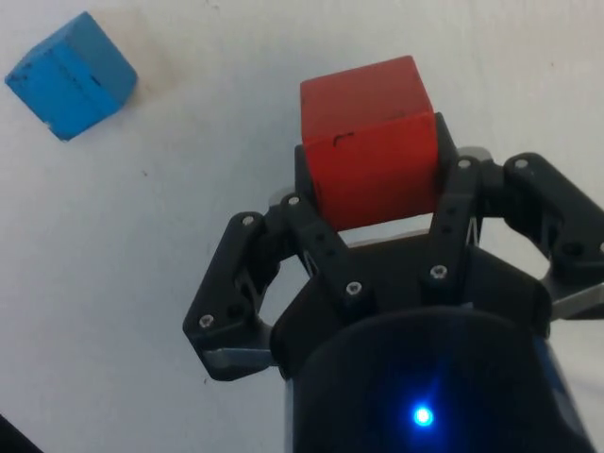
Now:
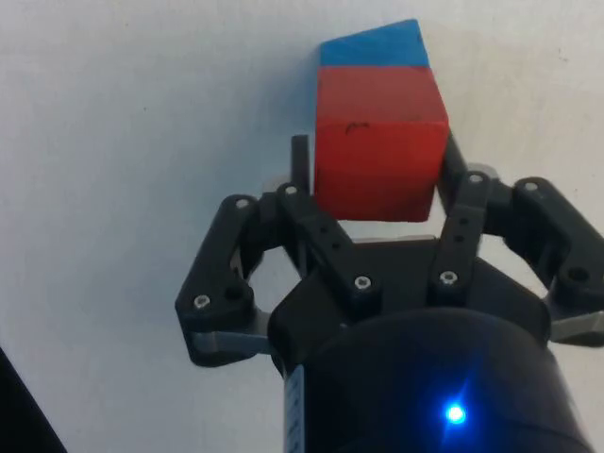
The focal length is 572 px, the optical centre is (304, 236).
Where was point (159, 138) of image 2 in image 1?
out of view
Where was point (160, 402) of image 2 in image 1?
[87, 384]
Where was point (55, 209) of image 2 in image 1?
out of view
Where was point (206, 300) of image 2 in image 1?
moved
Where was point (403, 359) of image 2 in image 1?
on the gripper
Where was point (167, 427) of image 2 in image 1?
[106, 407]
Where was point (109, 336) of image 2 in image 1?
[15, 333]
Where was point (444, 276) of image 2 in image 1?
moved
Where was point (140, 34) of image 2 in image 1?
out of view
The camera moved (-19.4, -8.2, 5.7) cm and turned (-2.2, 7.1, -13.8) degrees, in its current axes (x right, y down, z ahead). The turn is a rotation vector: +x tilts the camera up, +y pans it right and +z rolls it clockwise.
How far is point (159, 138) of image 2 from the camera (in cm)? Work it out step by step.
Same point in image 1: out of view, so can't triangulate
Depth by eye ≈ 32.8 cm
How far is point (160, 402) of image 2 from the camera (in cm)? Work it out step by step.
Same point in image 1: (87, 384)
Lens distortion: small
Corrected for the turn = (87, 384) rotated by (2.2, -7.1, 13.8) degrees = (-25, 302)
Disparity in x = -25 - 160 = -185 px
Pixels from centre = -25 - 304 = -329 px
Depth = (focal length × move right - pixels from centre × move ahead) / disparity = (572 × (-19.4) - (-329) × 5.7) / (-185) = (-11096.8 - (-1875.3)) / (-185) = -9221.5 / (-185) = 49.8 cm
